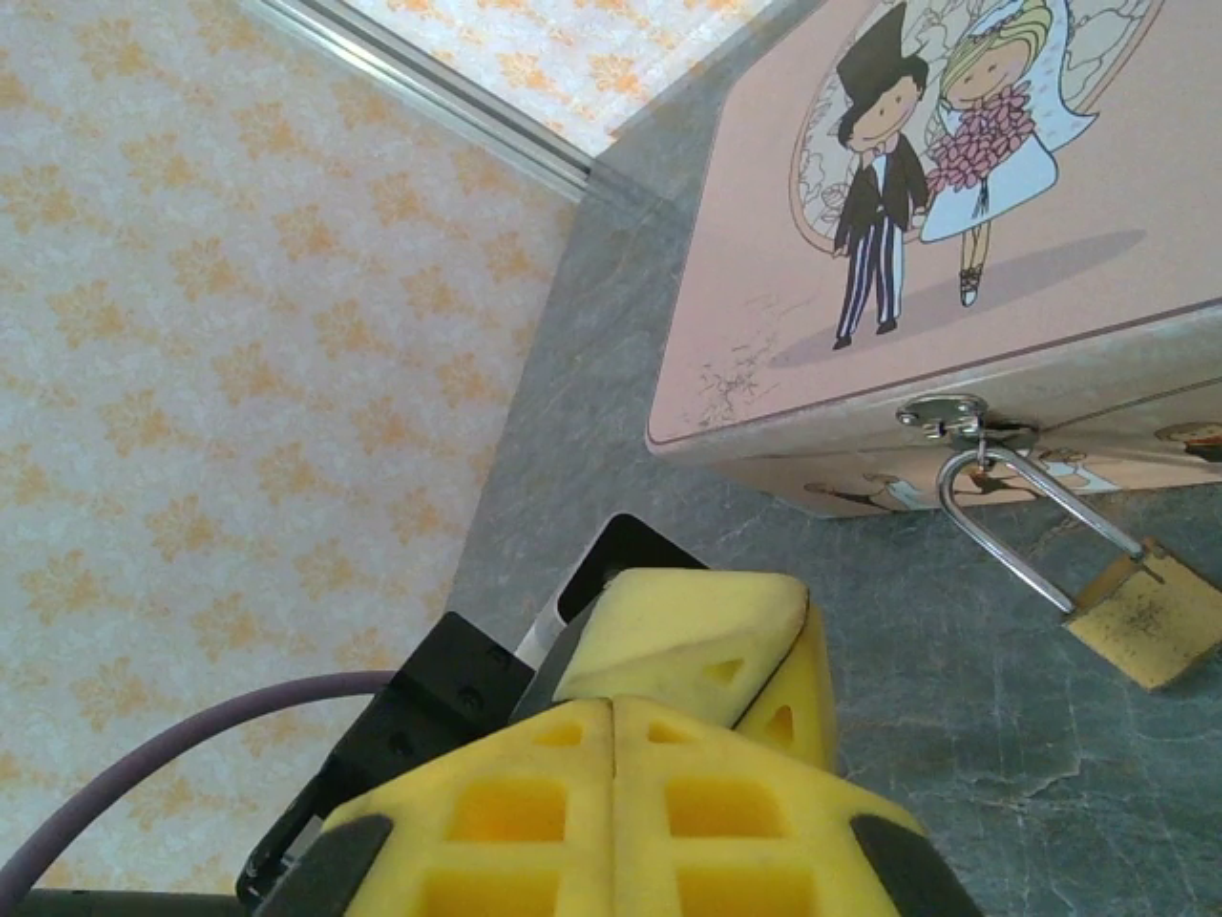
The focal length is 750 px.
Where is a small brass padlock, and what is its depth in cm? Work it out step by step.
Location: (1148, 612)
Edges: (1048, 600), (1108, 520)
Size in pixels = √((1108 - 1048)² + (600 - 520)²) = 100 px
True size ≈ 2.5 cm
Distance = focal length × true size / size in pixels = 750 × 2.5 / 100 = 18.8 cm
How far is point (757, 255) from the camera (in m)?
0.258
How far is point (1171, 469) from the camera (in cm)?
19.0
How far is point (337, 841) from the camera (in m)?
0.061
